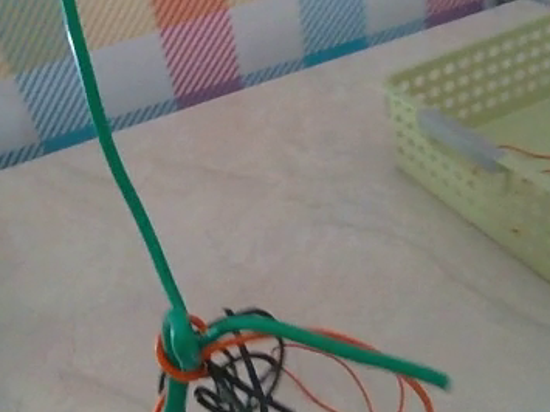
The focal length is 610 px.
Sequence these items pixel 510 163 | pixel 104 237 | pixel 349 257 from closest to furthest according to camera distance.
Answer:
pixel 510 163 < pixel 349 257 < pixel 104 237

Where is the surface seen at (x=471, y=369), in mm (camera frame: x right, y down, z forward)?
(118, 99, 376)

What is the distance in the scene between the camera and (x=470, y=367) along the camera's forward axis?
37.7 cm

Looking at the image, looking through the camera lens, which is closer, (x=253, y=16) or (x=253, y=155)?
(x=253, y=155)

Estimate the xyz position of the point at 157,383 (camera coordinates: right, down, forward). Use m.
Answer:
(-0.078, 0.118, 0.394)

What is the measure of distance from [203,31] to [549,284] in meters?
0.485

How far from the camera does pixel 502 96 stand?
0.575m

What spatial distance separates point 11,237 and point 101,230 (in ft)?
0.296

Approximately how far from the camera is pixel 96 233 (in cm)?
53.7

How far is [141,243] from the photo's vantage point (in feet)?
1.692

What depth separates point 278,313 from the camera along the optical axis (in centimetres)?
43.1

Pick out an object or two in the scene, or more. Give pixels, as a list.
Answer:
- knot (185,341)

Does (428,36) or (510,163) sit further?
(428,36)

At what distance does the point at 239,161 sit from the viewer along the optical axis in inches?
23.53

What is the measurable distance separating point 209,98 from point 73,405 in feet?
1.581

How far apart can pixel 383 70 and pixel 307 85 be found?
0.278ft

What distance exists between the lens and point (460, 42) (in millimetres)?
735

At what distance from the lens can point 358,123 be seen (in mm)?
624
